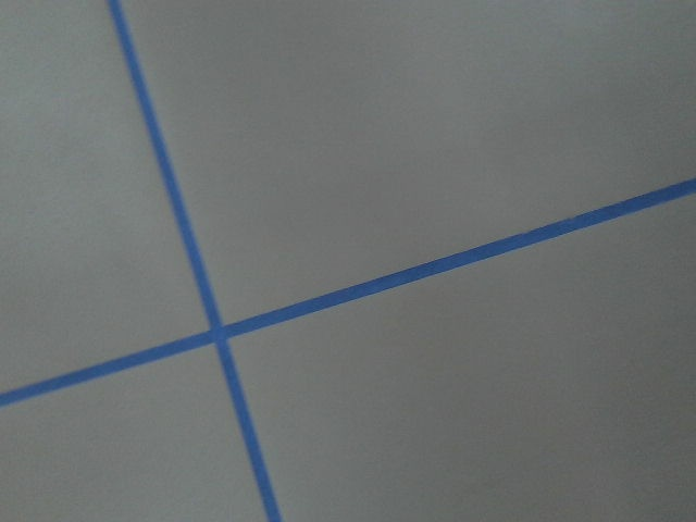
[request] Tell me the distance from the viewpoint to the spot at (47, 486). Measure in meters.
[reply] 0.370
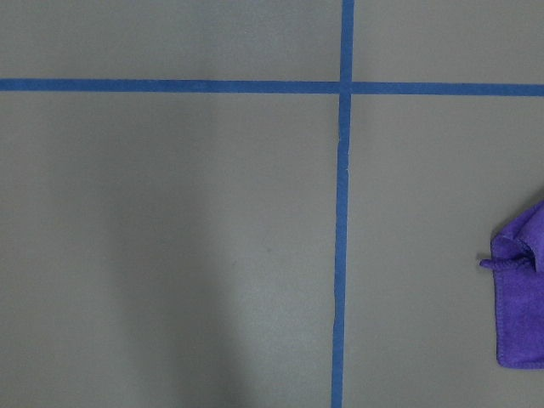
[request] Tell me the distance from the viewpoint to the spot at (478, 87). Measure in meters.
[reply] 0.328
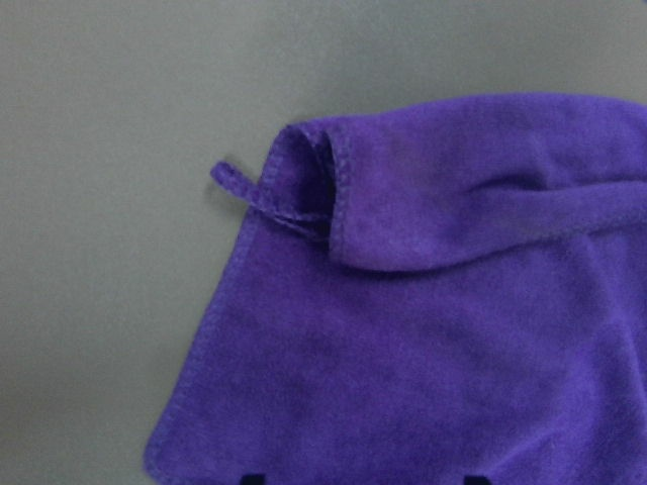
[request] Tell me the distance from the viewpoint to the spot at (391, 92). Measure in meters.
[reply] 0.165
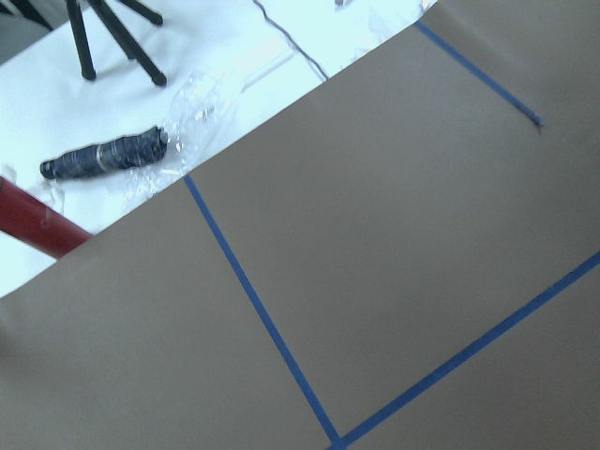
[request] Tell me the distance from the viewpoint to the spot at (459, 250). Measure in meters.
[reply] 0.521
